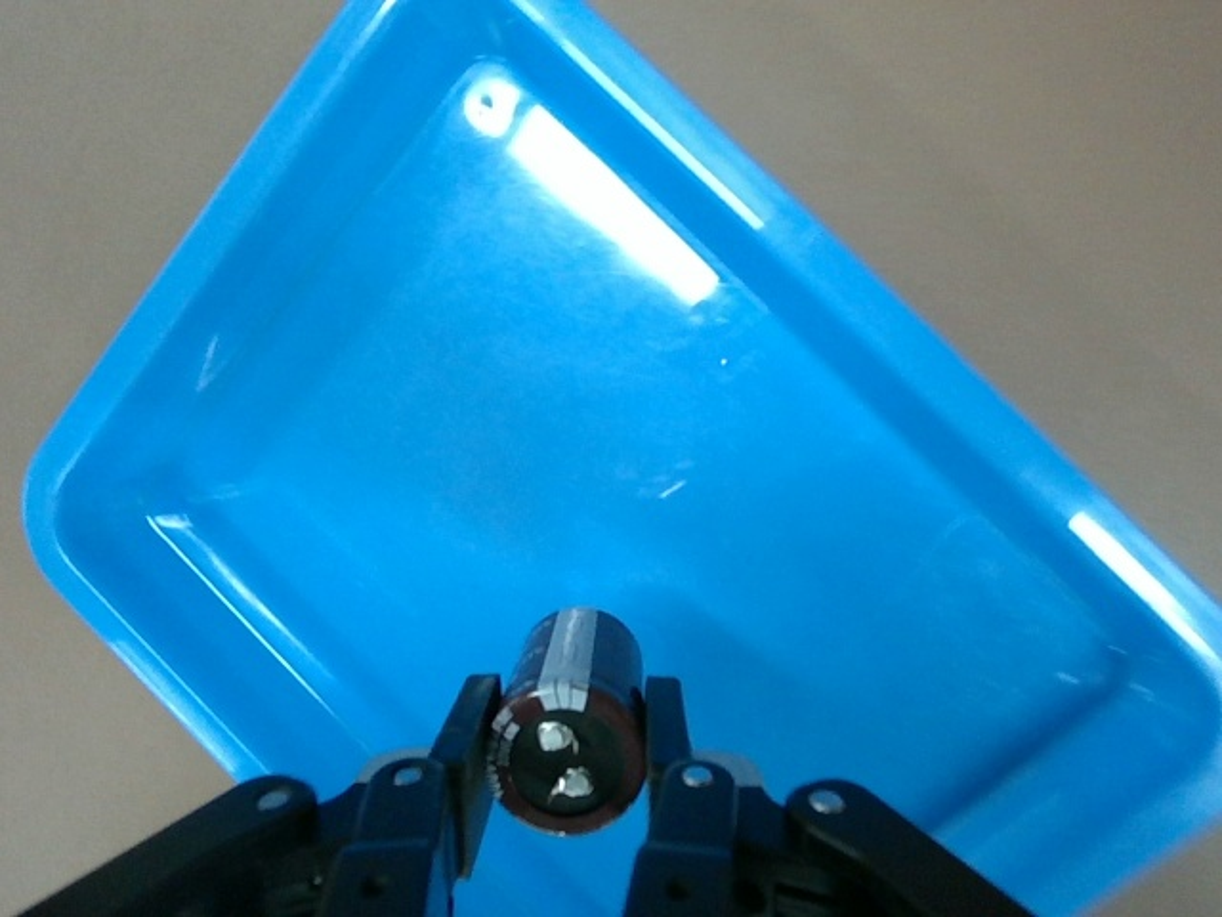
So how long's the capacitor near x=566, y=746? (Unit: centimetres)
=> Approximately 4.8 cm.
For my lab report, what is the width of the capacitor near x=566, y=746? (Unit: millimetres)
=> About 27 mm, judging by the image.
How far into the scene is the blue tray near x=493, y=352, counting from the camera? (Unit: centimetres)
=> I'd estimate 24.8 cm.
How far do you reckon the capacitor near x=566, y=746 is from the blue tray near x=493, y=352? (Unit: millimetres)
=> Looks like 149 mm.
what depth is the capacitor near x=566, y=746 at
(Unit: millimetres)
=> It's 132 mm away.
